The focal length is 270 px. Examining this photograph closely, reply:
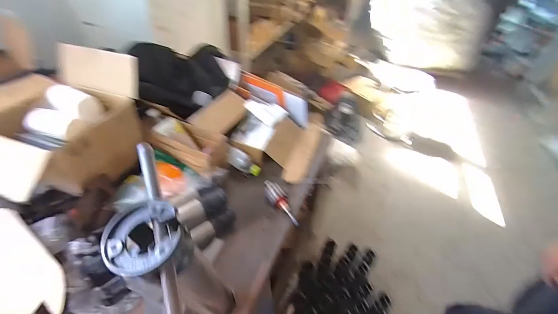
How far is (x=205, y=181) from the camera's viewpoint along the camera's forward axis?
32.46 inches

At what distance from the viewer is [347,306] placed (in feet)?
3.366

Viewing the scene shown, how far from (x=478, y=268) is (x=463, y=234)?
21.5cm

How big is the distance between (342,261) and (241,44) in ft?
5.622

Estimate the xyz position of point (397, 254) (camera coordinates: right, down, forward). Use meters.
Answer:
(0.753, 0.617, 1.687)

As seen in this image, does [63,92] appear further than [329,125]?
No

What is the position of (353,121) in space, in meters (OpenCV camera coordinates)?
(0.703, -0.333, 2.503)

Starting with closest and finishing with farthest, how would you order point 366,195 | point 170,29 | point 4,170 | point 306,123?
point 4,170 → point 306,123 → point 170,29 → point 366,195

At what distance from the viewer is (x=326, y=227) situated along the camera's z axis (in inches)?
79.05

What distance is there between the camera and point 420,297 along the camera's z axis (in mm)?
1489

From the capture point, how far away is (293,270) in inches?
52.97

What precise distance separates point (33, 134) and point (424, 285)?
1875 mm

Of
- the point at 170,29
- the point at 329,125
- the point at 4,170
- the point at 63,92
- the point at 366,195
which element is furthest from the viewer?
the point at 329,125

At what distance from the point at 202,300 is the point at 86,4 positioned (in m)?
1.517

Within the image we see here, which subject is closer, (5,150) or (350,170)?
(5,150)

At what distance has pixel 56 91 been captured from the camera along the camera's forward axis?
86.1cm

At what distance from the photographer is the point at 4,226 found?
64.7 cm

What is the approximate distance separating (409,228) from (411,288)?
344 mm

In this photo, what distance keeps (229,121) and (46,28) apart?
4.050ft

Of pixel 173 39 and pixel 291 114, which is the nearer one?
pixel 291 114

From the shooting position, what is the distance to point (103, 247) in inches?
9.99

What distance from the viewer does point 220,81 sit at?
1.169m

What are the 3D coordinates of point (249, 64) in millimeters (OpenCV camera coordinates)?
(-242, -762, 2204)
